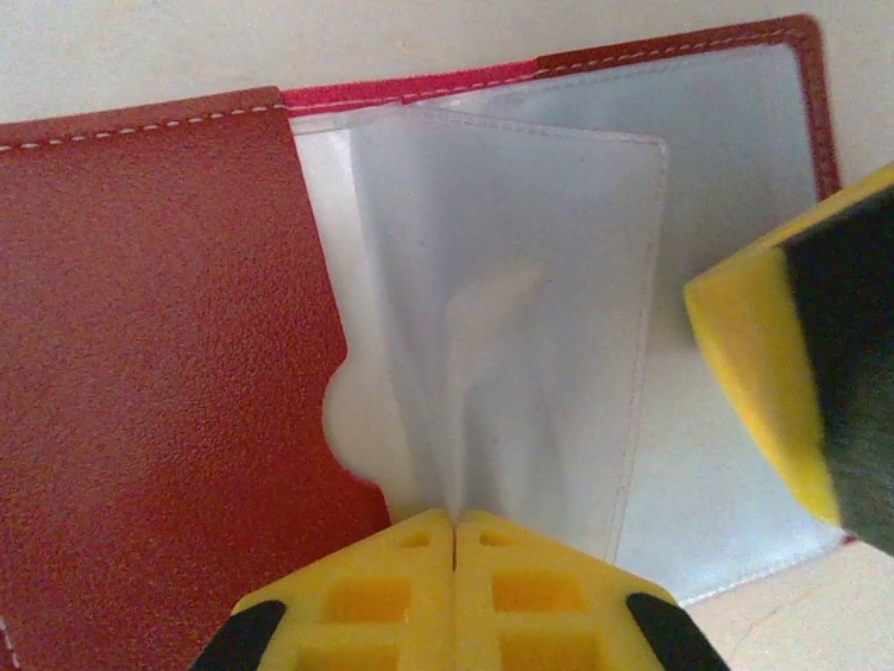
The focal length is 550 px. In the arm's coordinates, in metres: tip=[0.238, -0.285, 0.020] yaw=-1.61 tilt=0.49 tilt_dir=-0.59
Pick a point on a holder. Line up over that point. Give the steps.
Holder: at (152, 365)
Going straight down, the gripper lands at: (452, 532)
Gap right in the picture: about -0.046 m
Gap up in the picture: about 0.031 m
Picture right, in the arm's axes = (cos(yaw), sin(yaw)) = (cos(-1.61), sin(-1.61)) = (-0.039, -0.999)
Picture up, in the arm's axes = (-sin(yaw), cos(yaw)) = (0.999, -0.039)
Move = gap right * picture right + gap up * picture up = -0.046 * (-0.039, -0.999) + 0.031 * (0.999, -0.039) = (0.033, 0.045) m
Target = tip + move = (0.238, -0.285) + (0.033, 0.045) = (0.271, -0.240) m
Distance to move = sqrt(0.033^2 + 0.045^2) = 0.056 m
Already lined up (within 0.02 m)? 0.056 >= 0.02, so no
